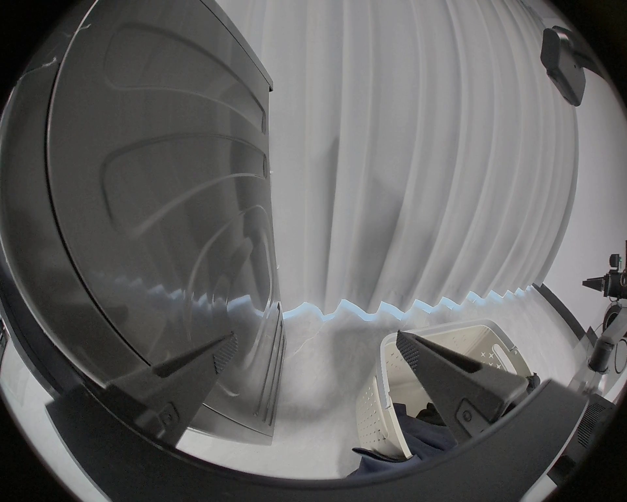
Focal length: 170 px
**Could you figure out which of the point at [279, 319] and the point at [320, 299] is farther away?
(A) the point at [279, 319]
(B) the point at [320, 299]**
B

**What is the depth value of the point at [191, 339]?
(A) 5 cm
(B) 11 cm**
B

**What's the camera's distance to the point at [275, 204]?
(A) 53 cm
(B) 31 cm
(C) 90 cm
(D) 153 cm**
A

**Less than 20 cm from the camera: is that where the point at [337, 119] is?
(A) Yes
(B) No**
B

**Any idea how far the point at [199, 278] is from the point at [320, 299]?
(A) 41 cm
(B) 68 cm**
B

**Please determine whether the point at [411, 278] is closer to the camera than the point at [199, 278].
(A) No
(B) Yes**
A

